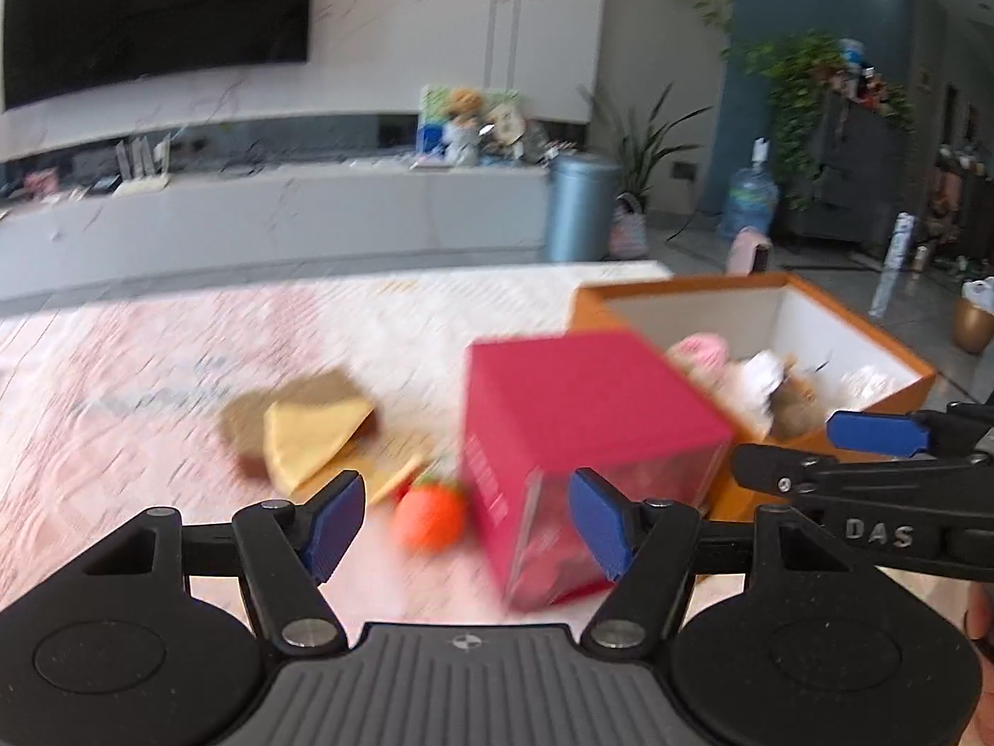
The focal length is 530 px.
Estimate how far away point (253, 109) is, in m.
1.663
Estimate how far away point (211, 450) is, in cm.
36.9
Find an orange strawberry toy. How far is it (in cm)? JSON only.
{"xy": [430, 515], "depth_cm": 29.6}
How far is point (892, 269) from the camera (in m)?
2.519
